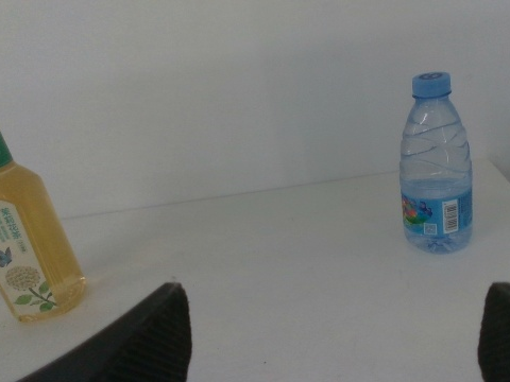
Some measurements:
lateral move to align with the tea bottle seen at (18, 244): Left 26.6 cm
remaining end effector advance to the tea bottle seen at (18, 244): 28.3 cm
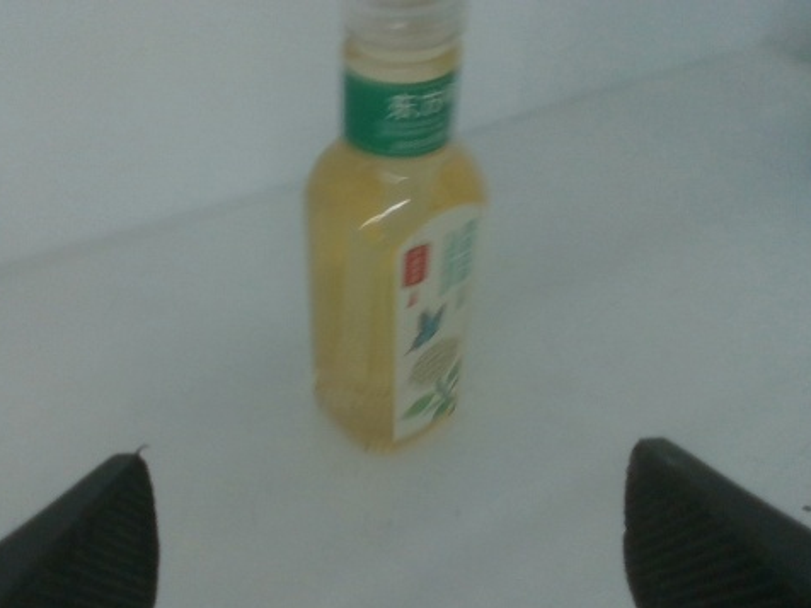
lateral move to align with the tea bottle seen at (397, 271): Right 0.9 cm
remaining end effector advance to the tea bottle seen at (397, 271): 17.1 cm
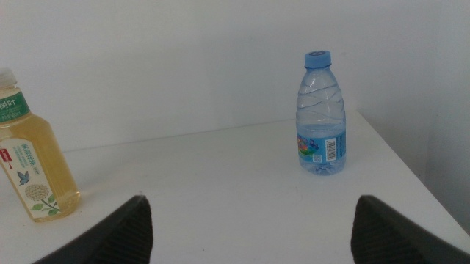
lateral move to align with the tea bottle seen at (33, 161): Left 26.3 cm
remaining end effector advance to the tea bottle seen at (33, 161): 28.2 cm
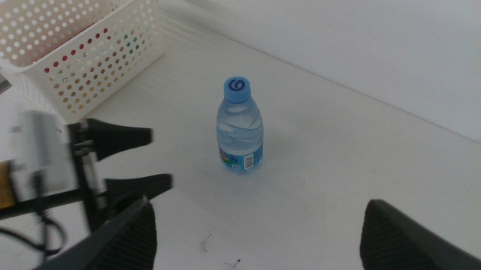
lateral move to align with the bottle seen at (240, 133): Left 0.7 cm
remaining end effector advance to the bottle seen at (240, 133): 29.8 cm
